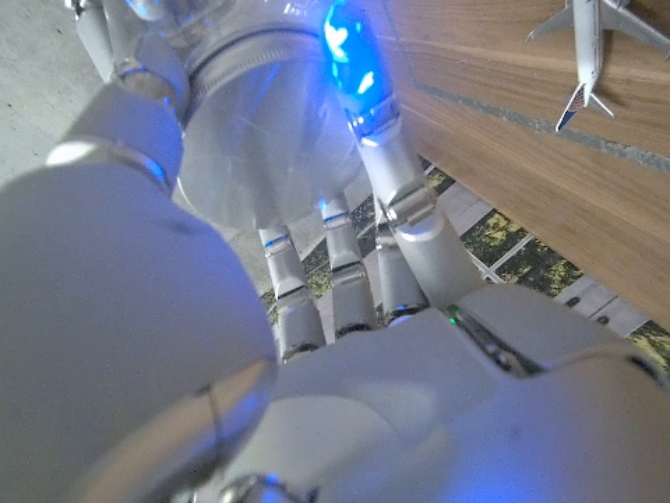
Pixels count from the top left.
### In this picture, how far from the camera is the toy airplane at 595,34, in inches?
9.8 inches

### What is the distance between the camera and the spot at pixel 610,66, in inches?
10.6 inches

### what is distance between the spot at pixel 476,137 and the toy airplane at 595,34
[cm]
31.5 centimetres

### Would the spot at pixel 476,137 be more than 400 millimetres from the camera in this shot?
yep

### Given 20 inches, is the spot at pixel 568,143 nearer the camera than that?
yep

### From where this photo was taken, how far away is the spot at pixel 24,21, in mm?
635 millimetres

